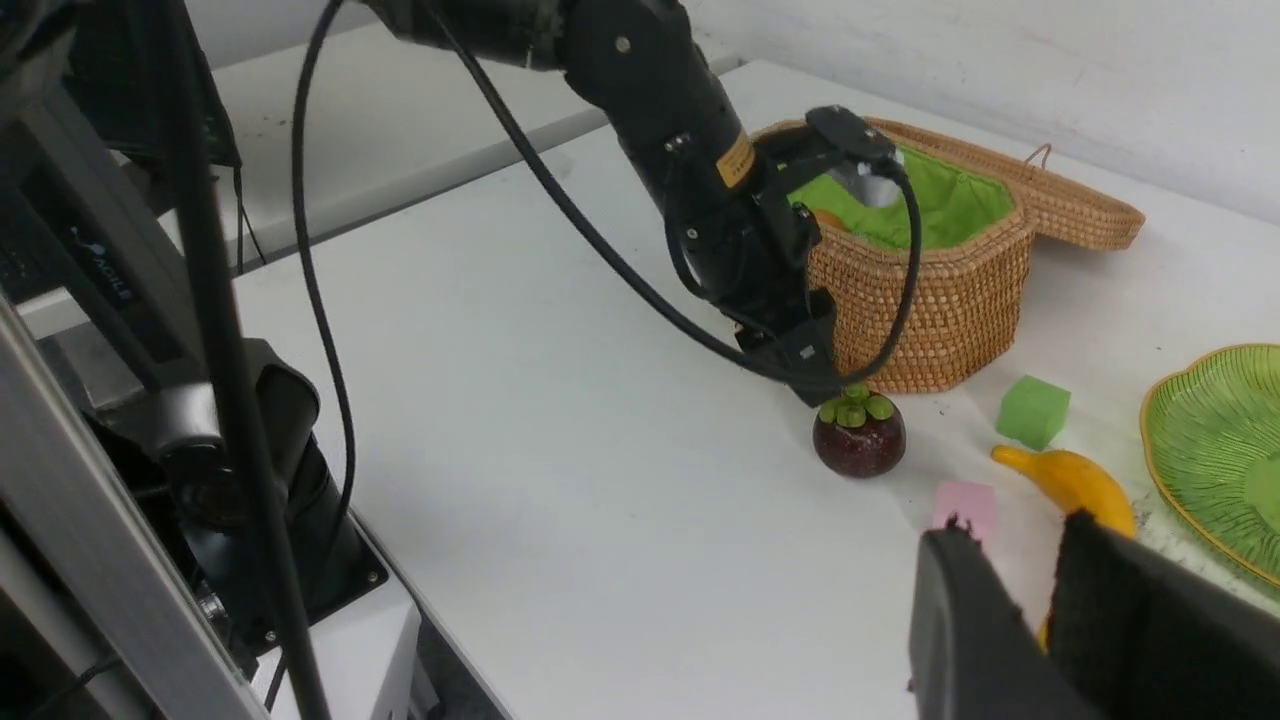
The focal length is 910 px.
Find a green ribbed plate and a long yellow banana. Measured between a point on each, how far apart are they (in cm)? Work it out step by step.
Green ribbed plate: at (1211, 408), depth ~ 65.0 cm
Long yellow banana: at (1064, 473), depth ~ 60.2 cm
Gap across the image ~ 13.2 cm
Depth gap = 65.0 - 60.2 = 4.8 cm
Straight-line distance = sqrt(gap across the image**2 + depth gap**2) = sqrt(13.2**2 + 4.8**2) = 14.0 cm
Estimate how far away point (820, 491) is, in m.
0.65
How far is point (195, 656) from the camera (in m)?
0.22
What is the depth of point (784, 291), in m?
0.48
